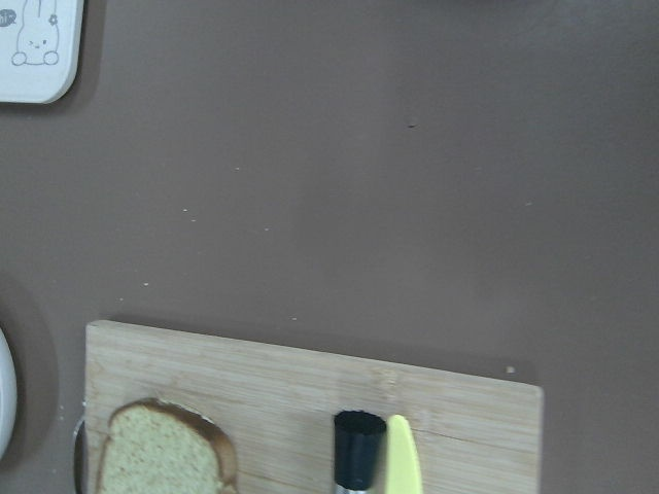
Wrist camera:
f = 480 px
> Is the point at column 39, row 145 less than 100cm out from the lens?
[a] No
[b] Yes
[b] Yes
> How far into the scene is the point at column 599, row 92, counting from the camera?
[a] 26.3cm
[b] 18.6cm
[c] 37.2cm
[a] 26.3cm
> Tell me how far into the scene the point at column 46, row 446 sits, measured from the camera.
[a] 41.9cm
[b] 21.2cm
[a] 41.9cm
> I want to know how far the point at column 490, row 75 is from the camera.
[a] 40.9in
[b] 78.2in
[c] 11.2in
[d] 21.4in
[c] 11.2in
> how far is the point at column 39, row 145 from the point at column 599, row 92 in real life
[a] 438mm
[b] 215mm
[a] 438mm
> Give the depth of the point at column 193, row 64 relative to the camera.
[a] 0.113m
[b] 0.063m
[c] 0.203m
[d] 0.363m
[d] 0.363m
